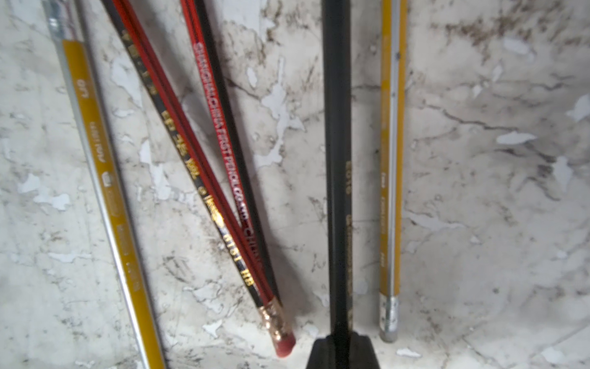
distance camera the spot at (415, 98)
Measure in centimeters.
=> 8.7 cm
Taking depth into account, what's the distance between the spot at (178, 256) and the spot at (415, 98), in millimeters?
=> 101 mm
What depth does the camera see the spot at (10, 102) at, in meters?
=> 0.111 m
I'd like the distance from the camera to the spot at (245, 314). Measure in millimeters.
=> 116 mm
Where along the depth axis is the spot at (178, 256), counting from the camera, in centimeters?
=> 11.4 cm
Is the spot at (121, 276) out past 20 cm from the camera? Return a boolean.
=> false
